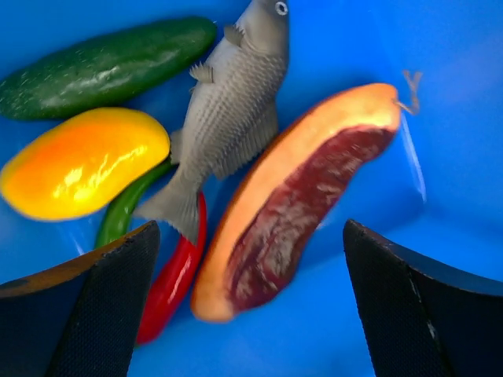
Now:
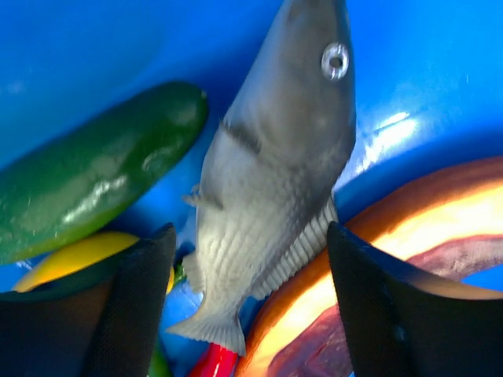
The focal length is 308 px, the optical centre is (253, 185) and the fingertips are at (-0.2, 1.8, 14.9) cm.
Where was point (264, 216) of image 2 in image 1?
[237, 89]
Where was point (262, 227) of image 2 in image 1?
[234, 99]
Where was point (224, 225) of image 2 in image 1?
[211, 96]
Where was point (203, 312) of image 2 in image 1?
[174, 182]
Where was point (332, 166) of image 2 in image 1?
[279, 66]
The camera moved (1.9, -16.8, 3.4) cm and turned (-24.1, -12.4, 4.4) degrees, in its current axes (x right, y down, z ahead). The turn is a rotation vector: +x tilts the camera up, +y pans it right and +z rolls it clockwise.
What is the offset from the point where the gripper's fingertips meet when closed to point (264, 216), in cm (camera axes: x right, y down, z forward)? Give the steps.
Match in image 1: (237, 89)
Lens distortion: small
Without the rotation = (237, 89) rotated by (24.1, 12.4, -4.4) degrees = (294, -90)
Disparity in y = -90 - 216 = -306 px
Pixels from centre = -90 - 185 = -275 px
Depth = (focal length × move down - pixels from centre × move ahead) / disparity = (308 × (-16.8) - (-275) × 3.4) / (-306) = (-5174.4 - (-935)) / (-306) = -4239.4 / (-306) = 13.9 cm
Right of the camera = (x - centre x) × depth / focal length = (264 - 253) × 13.9 / 308 = 0.5 cm
Down from the camera = (y - centre y) × depth / focal length = (216 - 185) × 13.9 / 308 = 1.4 cm
From the fingertips = (right, down, depth) - fingertips = (0.5, 1.4, 13.9) - (-0.2, 1.8, 14.9) = (0.7, -0.4, -1.0) cm
Between the fingers? maybe
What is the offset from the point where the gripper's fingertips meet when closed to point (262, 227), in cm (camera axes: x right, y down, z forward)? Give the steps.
Match in image 1: (234, 99)
Lens distortion: small
Without the rotation = (234, 99) rotated by (24.1, 12.4, -4.4) degrees = (292, -73)
Disparity in y = -73 - 227 = -300 px
Pixels from centre = -73 - 185 = -258 px
Depth = (focal length × move down - pixels from centre × move ahead) / disparity = (308 × (-16.8) - (-258) × 3.4) / (-300) = (-5174.4 - (-877.2)) / (-300) = -4297.2 / (-300) = 14.3 cm
Right of the camera = (x - centre x) × depth / focal length = (262 - 253) × 14.3 / 308 = 0.4 cm
Down from the camera = (y - centre y) × depth / focal length = (227 - 185) × 14.3 / 308 = 2.0 cm
From the fingertips = (right, down, depth) - fingertips = (0.4, 2.0, 14.3) - (-0.2, 1.8, 14.9) = (0.6, 0.2, -0.6) cm
Between the fingers? yes
